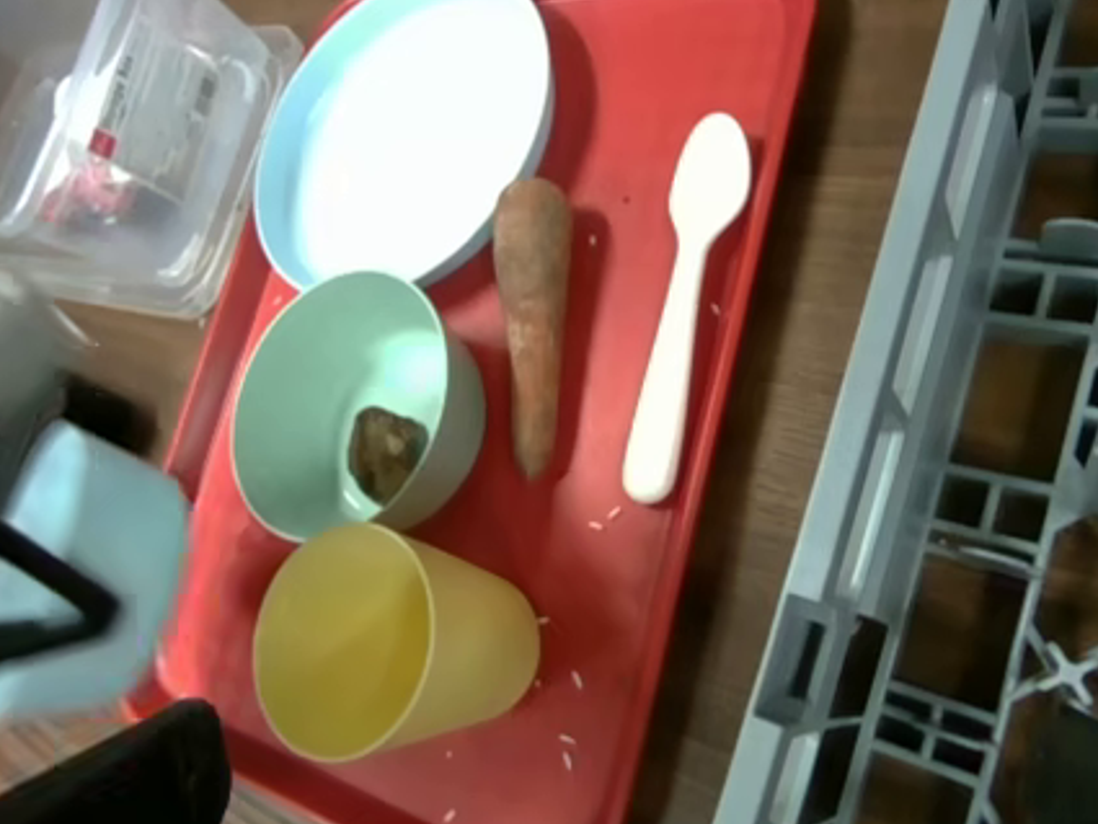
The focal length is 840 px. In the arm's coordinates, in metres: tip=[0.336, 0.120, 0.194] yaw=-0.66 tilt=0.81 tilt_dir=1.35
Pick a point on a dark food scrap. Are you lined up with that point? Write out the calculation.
Dark food scrap: pixel (388, 440)
Spot straight below the gripper: (872, 706)
Gap right in the image: about -0.197 m
Gap up in the image: about 0.107 m
Image right, in the arm's axes = (cos(yaw), sin(yaw)) = (cos(-0.66), sin(-0.66)) = (0.790, -0.613)
Image up, in the arm's axes = (-sin(yaw), cos(yaw)) = (0.613, 0.790)
Move = gap right * image right + gap up * image up = -0.197 * (0.790, -0.613) + 0.107 * (0.613, 0.790) = (-0.090, 0.205) m
Target = tip + move = (0.336, 0.120) + (-0.090, 0.205) = (0.246, 0.325) m
Distance to move = sqrt((-0.090)^2 + 0.205^2) = 0.224 m
Lined up (within 0.02 m)? 0.224 >= 0.02, so no
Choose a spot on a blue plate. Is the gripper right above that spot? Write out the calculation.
Blue plate: pixel (406, 114)
Spot straight below the gripper: (872, 706)
Gap right in the image: about -0.218 m
Gap up in the image: about 0.290 m
Image right, in the arm's axes = (cos(yaw), sin(yaw)) = (cos(-0.66), sin(-0.66)) = (0.790, -0.613)
Image up, in the arm's axes = (-sin(yaw), cos(yaw)) = (0.613, 0.790)
Move = gap right * image right + gap up * image up = -0.218 * (0.790, -0.613) + 0.290 * (0.613, 0.790) = (0.006, 0.363) m
Target = tip + move = (0.336, 0.120) + (0.006, 0.363) = (0.342, 0.483) m
Distance to move = sqrt(0.006^2 + 0.363^2) = 0.363 m
Lined up (within 0.02 m)? 0.363 >= 0.02, so no
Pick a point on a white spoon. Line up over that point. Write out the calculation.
White spoon: pixel (683, 295)
Spot straight below the gripper: (872, 706)
Gap right in the image: about -0.062 m
Gap up in the image: about 0.153 m
Image right, in the arm's axes = (cos(yaw), sin(yaw)) = (cos(-0.66), sin(-0.66)) = (0.790, -0.613)
Image up, in the arm's axes = (-sin(yaw), cos(yaw)) = (0.613, 0.790)
Move = gap right * image right + gap up * image up = -0.062 * (0.790, -0.613) + 0.153 * (0.613, 0.790) = (0.045, 0.159) m
Target = tip + move = (0.336, 0.120) + (0.045, 0.159) = (0.381, 0.279) m
Distance to move = sqrt(0.045^2 + 0.159^2) = 0.165 m
Already lined up (within 0.02 m)? 0.165 >= 0.02, so no
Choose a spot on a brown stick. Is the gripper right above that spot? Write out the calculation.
Brown stick: pixel (536, 324)
Spot straight below the gripper: (872, 706)
Gap right in the image: about -0.123 m
Gap up in the image: about 0.147 m
Image right, in the arm's axes = (cos(yaw), sin(yaw)) = (cos(-0.66), sin(-0.66)) = (0.790, -0.613)
Image up, in the arm's axes = (-sin(yaw), cos(yaw)) = (0.613, 0.790)
Move = gap right * image right + gap up * image up = -0.123 * (0.790, -0.613) + 0.147 * (0.613, 0.790) = (-0.007, 0.192) m
Target = tip + move = (0.336, 0.120) + (-0.007, 0.192) = (0.329, 0.312) m
Distance to move = sqrt((-0.007)^2 + 0.192^2) = 0.192 m
Lined up (within 0.02 m)? 0.192 >= 0.02, so no
